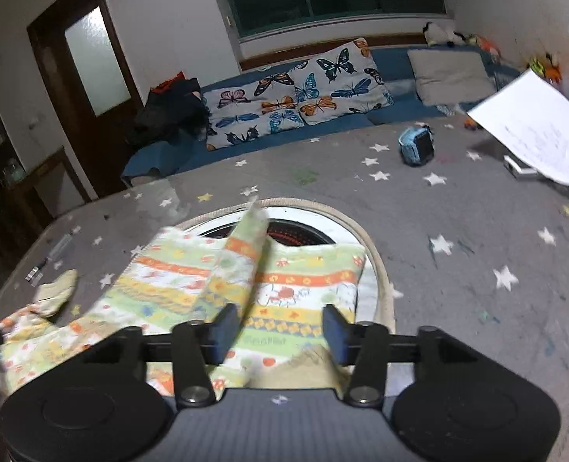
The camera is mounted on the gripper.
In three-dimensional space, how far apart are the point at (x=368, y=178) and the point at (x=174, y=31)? Approximately 2.03 m.
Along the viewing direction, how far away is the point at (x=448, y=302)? Approximately 0.19 m.
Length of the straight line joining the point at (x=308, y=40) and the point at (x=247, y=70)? Approximately 0.61 m.
